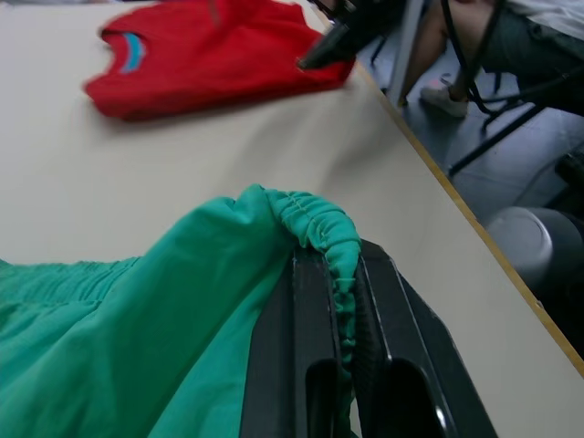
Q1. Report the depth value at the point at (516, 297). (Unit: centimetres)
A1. The z-distance from the camera to the point at (516, 297) is 17.8 cm.

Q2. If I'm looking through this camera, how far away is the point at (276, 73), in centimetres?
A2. The camera depth at the point at (276, 73) is 31.6 cm.

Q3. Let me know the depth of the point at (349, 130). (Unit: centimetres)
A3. The picture puts the point at (349, 130) at a depth of 28.7 cm.

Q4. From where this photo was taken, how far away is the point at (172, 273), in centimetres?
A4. The camera depth at the point at (172, 273) is 9.4 cm.

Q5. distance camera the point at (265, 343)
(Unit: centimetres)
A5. From the lens, the point at (265, 343) is about 6.1 cm away.

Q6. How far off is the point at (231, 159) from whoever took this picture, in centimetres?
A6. The point at (231, 159) lies at roughly 25.9 cm from the camera.

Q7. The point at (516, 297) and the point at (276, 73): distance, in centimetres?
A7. From the point at (516, 297) to the point at (276, 73) it is 25.2 cm.

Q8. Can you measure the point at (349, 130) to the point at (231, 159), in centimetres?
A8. The direct distance between the point at (349, 130) and the point at (231, 159) works out to 9.9 cm.

